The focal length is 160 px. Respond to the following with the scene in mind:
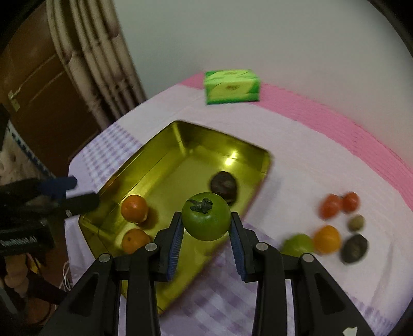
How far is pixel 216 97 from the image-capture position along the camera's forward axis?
34.8 cm

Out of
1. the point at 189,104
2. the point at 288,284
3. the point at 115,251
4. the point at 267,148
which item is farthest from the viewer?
the point at 189,104

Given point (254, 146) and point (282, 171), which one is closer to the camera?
point (254, 146)

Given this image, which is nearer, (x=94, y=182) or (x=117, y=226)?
(x=117, y=226)

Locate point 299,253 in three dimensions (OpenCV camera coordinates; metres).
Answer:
(0.098, 0.081, 0.130)

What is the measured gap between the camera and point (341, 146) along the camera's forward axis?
0.769 feet

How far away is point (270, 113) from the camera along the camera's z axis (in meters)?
0.314

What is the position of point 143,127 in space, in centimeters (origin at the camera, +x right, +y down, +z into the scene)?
(-14.9, -11.5, 35.1)

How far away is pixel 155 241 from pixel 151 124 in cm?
32.8

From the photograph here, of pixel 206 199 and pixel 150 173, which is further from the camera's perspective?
pixel 150 173

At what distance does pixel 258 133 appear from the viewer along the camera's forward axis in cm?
28.1

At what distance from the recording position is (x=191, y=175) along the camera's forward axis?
0.244 m

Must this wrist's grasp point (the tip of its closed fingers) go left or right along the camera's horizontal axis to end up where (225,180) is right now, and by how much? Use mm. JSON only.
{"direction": "right", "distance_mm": 23}

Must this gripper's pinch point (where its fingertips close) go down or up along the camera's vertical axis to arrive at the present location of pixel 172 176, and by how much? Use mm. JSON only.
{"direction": "up", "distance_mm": 35}

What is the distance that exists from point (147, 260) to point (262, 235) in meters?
0.149

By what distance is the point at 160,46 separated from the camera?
56.7cm

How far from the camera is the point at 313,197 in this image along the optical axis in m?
0.191

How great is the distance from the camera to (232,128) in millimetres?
299

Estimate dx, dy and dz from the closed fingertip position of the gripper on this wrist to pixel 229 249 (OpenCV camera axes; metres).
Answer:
(0.027, 0.051, 0.044)

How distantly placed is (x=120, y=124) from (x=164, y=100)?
146 mm

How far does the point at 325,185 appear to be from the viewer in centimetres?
19.6

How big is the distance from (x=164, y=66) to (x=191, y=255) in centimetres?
84.5

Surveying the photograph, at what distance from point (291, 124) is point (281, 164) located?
0.121 meters

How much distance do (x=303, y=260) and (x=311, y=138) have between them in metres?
0.277

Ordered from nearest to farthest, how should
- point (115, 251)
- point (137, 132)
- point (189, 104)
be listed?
1. point (115, 251)
2. point (137, 132)
3. point (189, 104)

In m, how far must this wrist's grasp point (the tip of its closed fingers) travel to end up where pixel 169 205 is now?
0.104

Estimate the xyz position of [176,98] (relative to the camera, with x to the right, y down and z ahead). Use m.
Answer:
(-0.085, -0.222, 0.417)
